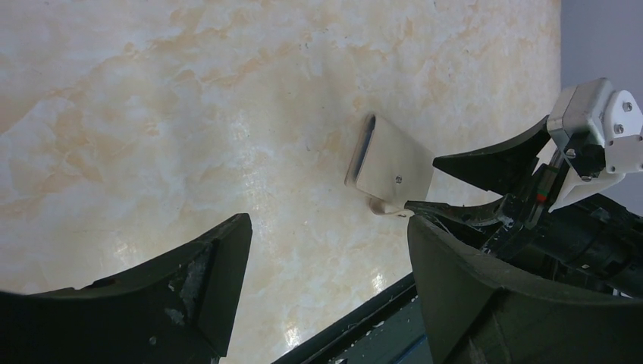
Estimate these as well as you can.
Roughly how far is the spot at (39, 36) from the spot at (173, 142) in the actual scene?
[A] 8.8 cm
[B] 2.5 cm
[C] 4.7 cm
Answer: A
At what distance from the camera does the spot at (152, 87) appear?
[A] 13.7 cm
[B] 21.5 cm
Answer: B
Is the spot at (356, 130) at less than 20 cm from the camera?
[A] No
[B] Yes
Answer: A
